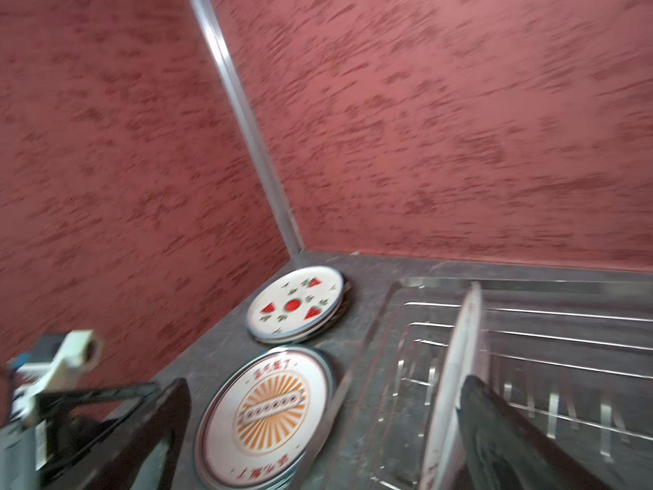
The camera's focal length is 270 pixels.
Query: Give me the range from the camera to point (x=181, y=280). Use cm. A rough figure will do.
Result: roughly 65 cm
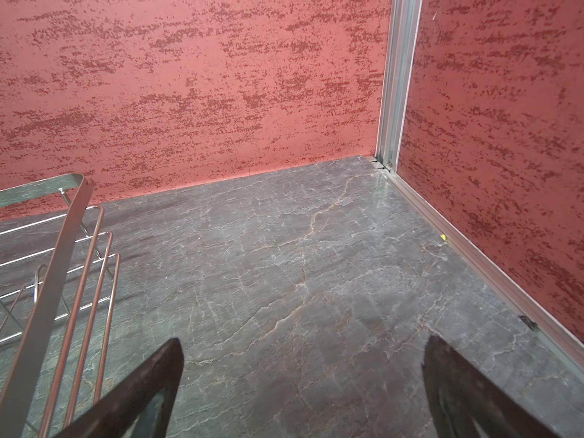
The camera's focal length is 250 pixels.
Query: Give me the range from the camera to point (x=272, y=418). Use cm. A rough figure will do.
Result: roughly 17 cm
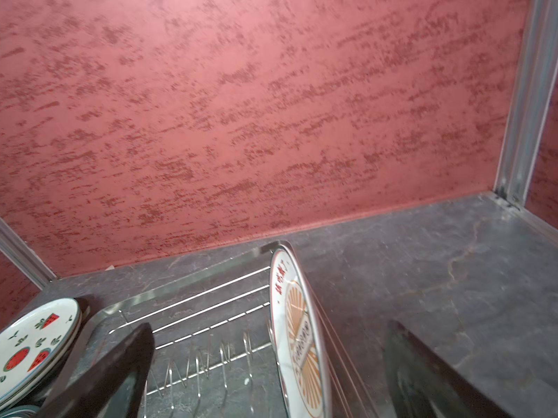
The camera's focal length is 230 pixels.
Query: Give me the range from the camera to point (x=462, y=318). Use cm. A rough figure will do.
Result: roughly 31 cm
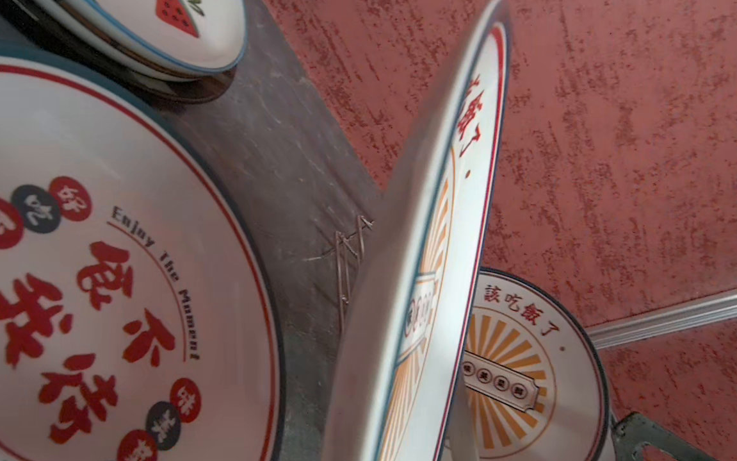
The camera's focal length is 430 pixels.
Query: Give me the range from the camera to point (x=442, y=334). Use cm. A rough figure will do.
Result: roughly 19 cm
